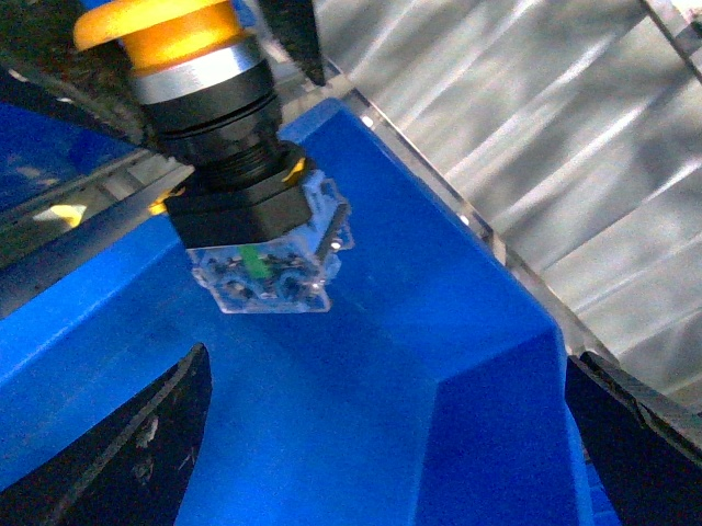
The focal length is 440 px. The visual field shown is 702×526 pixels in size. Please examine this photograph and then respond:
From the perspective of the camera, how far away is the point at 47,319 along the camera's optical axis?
0.490ft

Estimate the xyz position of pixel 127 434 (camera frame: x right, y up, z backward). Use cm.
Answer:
(-3.6, -2.7, -7.1)

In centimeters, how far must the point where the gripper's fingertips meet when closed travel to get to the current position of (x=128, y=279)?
11.5

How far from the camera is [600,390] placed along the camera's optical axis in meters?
0.09

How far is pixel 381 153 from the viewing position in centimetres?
41.7

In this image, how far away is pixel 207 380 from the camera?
0.10 m

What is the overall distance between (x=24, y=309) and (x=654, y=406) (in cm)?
18.1

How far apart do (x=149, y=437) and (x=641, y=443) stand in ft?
0.28

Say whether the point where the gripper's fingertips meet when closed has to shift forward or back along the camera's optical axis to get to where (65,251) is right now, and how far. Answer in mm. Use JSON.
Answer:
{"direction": "forward", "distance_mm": 237}

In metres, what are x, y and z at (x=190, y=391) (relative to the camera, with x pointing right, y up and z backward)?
(-0.033, -0.025, -0.088)

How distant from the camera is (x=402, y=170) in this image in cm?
42.9

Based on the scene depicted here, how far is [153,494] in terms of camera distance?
0.251 ft

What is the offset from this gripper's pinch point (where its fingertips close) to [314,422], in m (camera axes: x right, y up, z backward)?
(-0.042, -0.119, -0.301)

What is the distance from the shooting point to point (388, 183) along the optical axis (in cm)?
43.5

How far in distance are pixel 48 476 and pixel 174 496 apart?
0.089 feet

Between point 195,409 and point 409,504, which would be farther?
point 409,504

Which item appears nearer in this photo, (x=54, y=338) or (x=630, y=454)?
(x=630, y=454)

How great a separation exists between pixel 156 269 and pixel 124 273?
1.8 centimetres

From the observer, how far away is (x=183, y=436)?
8.6 cm

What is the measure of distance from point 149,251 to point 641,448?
17.0cm

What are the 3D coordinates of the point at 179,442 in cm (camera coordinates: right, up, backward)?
(-3.4, -3.4, -8.5)

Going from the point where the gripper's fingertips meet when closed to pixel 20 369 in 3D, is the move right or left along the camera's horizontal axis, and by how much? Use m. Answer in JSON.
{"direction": "left", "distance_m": 0.112}

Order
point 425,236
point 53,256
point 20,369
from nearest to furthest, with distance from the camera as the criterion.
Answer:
point 20,369, point 53,256, point 425,236

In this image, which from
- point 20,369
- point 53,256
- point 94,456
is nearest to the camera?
point 94,456

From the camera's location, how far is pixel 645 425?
75mm

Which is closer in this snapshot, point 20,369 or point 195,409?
point 195,409

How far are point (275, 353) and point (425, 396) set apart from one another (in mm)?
221
